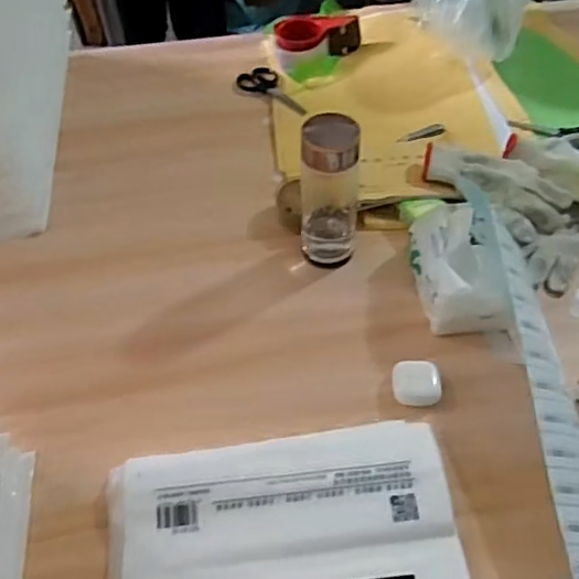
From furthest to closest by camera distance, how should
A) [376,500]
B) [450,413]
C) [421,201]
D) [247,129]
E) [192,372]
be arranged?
[247,129], [421,201], [192,372], [450,413], [376,500]

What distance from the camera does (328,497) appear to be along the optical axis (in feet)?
1.924

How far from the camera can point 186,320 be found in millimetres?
772

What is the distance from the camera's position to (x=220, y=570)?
0.554m

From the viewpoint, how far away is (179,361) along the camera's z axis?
73.9cm

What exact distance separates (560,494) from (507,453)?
0.068 m

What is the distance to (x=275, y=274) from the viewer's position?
0.793 m

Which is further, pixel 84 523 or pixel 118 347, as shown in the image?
pixel 118 347

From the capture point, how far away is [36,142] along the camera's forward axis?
2.699 ft

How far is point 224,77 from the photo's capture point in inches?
40.99

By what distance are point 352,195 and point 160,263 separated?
26.4 cm

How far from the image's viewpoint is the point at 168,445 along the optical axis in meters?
0.672

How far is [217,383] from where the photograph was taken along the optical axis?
2.367ft

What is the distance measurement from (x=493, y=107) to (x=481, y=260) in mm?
342

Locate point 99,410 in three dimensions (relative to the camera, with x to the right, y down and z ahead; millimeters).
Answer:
(-204, 130, 687)

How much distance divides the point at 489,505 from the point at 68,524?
1.291 feet

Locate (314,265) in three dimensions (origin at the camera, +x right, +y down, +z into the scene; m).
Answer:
(0.031, -0.030, 0.789)

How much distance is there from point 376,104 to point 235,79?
0.241m

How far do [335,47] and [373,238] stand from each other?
393 mm

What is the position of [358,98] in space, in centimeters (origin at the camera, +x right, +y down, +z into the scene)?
(10.7, -29.5, 97.8)

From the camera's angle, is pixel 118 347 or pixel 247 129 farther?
pixel 247 129

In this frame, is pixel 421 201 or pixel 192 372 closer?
pixel 192 372

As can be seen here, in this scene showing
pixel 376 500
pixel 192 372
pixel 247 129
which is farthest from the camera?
pixel 247 129
